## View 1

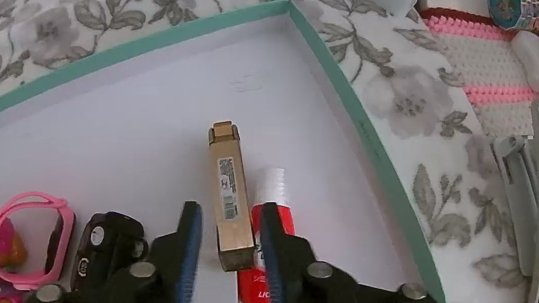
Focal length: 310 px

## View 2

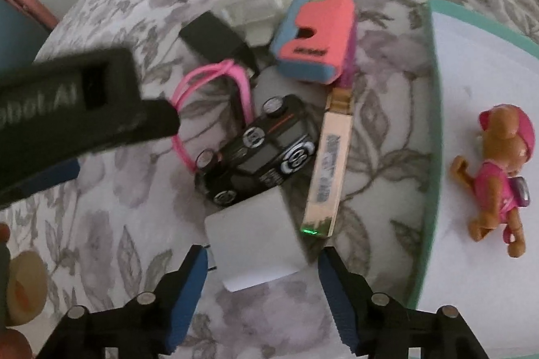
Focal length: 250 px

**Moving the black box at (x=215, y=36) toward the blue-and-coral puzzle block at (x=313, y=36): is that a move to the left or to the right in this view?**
right

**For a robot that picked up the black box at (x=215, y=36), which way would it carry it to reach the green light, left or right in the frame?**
right

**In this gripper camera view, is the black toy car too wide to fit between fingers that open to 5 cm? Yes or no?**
No

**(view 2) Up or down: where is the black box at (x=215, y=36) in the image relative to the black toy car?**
up

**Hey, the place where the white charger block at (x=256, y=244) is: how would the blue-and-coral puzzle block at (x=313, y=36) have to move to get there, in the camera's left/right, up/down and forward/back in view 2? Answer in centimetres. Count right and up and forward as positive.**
[-2.9, -10.4, -0.1]

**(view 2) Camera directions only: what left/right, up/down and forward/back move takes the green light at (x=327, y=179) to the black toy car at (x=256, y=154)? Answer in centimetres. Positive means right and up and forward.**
[-3.3, 1.1, 0.0]

